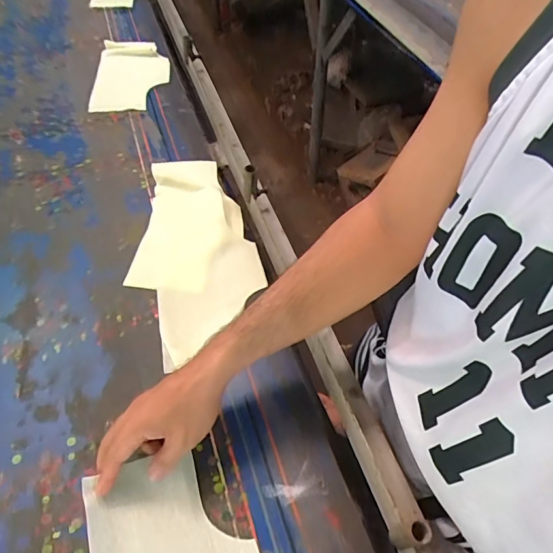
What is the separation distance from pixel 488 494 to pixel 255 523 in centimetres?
22.4

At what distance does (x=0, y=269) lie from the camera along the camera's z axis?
1.946 ft

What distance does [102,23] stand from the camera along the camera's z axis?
117.1 cm

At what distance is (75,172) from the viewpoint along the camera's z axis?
2.450 feet

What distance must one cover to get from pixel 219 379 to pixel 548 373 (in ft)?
0.897

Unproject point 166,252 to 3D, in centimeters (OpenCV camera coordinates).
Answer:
(-16.0, -3.5, 62.9)

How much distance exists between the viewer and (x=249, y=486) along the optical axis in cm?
45.0

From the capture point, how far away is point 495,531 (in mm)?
325

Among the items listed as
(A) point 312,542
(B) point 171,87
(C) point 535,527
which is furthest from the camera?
(B) point 171,87

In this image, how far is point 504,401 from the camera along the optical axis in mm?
288

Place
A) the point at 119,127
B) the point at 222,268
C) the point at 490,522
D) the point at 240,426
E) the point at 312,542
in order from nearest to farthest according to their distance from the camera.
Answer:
the point at 490,522, the point at 312,542, the point at 240,426, the point at 222,268, the point at 119,127

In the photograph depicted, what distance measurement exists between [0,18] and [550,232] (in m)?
1.300

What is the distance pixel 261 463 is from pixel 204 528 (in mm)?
84

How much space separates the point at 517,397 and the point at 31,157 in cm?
81.7

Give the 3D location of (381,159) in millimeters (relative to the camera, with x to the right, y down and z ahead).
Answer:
(442, -491, 1832)

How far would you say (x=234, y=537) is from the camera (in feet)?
1.380

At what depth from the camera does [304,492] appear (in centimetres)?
44.8

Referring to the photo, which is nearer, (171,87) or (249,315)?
(249,315)

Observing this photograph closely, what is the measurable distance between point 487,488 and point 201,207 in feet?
1.745

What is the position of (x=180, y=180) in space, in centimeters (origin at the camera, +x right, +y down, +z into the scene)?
(-16.0, -15.9, 72.2)

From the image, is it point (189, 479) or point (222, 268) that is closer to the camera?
point (189, 479)

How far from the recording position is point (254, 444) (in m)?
0.482

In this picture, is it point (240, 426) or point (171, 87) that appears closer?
point (240, 426)
